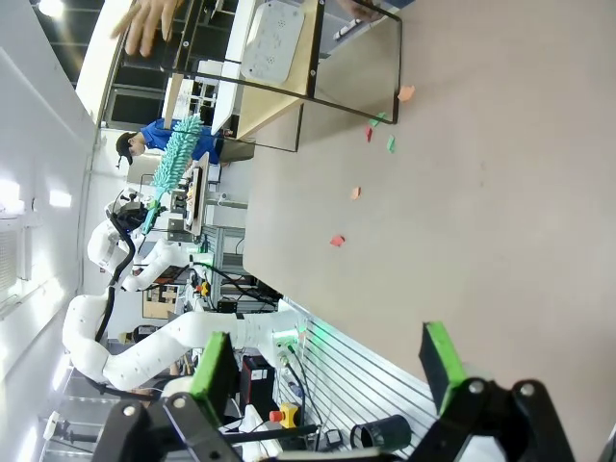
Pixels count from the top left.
Compute the depth of the shelf at <260, 108> in camera coordinates. Give it in cm. Round it. Don't use digits.
Answer: sixty-five centimetres
Compute the depth of the spot at <247, 414> in camera coordinates. Give it in cm. Round it. Don't use digits.
Answer: one hundred fourteen centimetres
Compute the depth of the spot at <544, 192> in camera coordinates. Give it in cm. Round it. Don't use digits.
Answer: twenty-nine centimetres
Compute the depth of the spot at <396, 372> in camera coordinates. Give it in cm. Round it. Don't use digits.
Answer: sixty-eight centimetres
